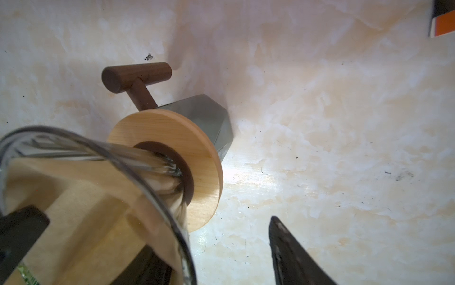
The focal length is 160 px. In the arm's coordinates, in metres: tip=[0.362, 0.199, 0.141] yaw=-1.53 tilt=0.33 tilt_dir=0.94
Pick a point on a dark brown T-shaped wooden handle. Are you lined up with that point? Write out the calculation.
Dark brown T-shaped wooden handle: at (128, 78)
Where the gripper would land: (244, 149)
Error right in the image ≈ -0.090 m
Error up in the image ≈ 0.081 m
Image right, in the arm's axes = (cos(yaw), sin(yaw)) = (cos(-1.53), sin(-1.53)) = (0.041, -0.999)
Image up, in the arm's axes = (-sin(yaw), cos(yaw)) = (0.999, 0.041)
Move = error right × image right + error up × image up = -0.090 × (0.041, -0.999) + 0.081 × (0.999, 0.041) = (0.077, 0.093) m
Target = tip + move = (0.362, 0.199) + (0.077, 0.093) = (0.439, 0.292) m
Distance to move = √(0.077² + 0.093²) = 0.121 m
Lined up (within 0.02 m)? 0.121 ≥ 0.02, so no
